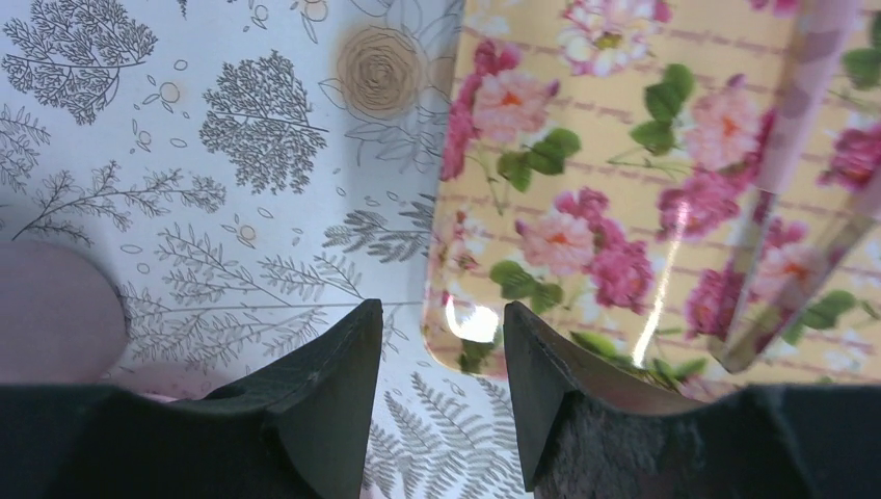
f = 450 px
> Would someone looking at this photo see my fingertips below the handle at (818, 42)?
yes
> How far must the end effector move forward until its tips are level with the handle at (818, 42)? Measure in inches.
3.6 inches
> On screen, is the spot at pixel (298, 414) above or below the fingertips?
below
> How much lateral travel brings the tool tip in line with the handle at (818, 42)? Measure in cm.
right: 14.4 centimetres
